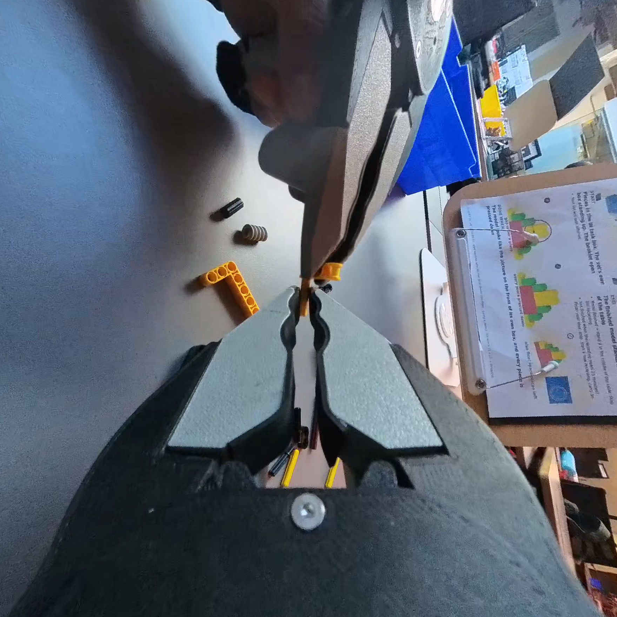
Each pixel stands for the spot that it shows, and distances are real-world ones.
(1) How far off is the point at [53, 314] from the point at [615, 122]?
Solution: around 305.5 inches
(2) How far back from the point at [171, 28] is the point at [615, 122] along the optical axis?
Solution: around 186.2 inches
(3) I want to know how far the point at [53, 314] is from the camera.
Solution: around 4.4 inches
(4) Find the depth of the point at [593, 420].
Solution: around 12.8 inches
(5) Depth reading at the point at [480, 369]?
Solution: around 13.3 inches
